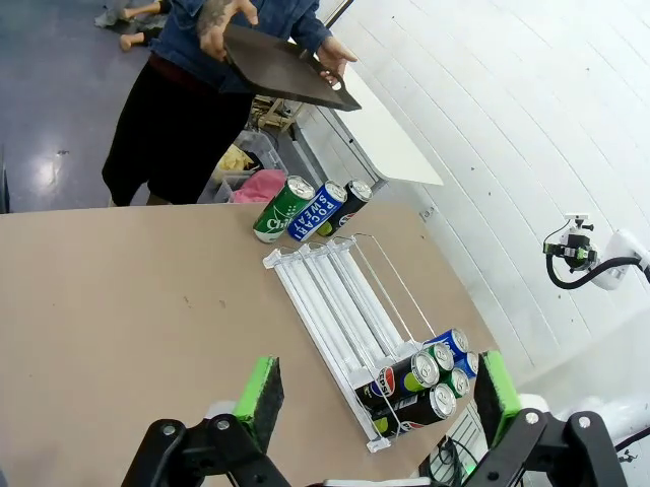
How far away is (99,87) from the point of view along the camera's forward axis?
69.67 inches

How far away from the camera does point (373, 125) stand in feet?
4.772

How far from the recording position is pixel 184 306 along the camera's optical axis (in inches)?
19.29

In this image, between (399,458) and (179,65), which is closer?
(399,458)

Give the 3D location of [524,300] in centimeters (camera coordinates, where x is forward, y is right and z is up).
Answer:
(176.6, 108.3, -28.9)

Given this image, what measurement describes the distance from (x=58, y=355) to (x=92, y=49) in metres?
2.487

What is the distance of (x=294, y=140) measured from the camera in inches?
103.73

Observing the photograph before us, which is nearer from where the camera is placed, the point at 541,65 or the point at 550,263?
the point at 550,263

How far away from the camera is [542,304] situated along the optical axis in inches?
66.75

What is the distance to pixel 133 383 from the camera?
0.384 meters

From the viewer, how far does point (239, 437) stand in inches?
3.65

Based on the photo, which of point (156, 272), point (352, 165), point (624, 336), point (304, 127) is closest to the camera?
point (156, 272)

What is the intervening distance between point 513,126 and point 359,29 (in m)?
1.337

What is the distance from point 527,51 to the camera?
164.3 centimetres

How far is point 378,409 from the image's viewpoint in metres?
0.548

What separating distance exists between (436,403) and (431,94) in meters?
2.010

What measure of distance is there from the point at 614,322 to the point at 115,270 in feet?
6.682

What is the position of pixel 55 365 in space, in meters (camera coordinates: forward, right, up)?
(0.329, -0.307, -0.137)

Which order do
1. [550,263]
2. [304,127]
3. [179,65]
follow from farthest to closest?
[304,127]
[550,263]
[179,65]

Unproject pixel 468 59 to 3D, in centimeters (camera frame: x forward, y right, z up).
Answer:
(187.4, 86.4, 111.2)

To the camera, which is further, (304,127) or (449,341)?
(304,127)

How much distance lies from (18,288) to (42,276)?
0.125ft

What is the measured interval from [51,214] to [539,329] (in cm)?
207.0
